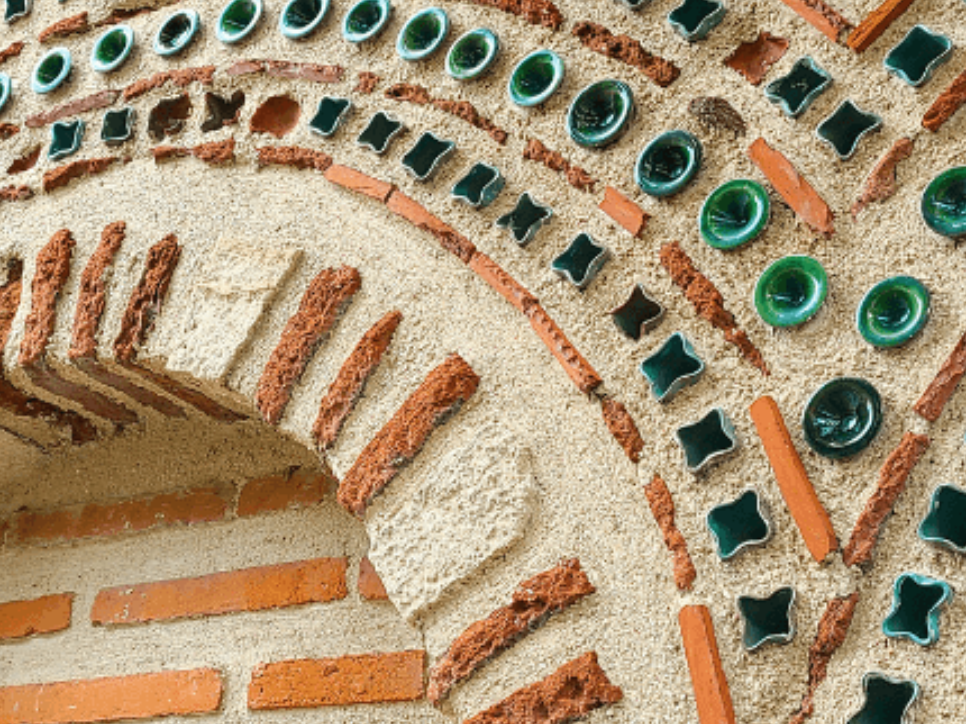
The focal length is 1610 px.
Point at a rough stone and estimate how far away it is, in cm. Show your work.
Pixel: (454, 520)
Endpoints: (387, 592), (526, 446)
Apparent span = sqrt((526 - 387)^2 + (592 - 446)^2) = 202 px
True span: about 19.7 cm
Depth = focal length * true span / apparent span = 1610 * 19.7 / 202 = 157.0 cm
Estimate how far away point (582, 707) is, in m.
1.464
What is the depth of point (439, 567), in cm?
155.6
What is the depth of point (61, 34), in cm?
207.7
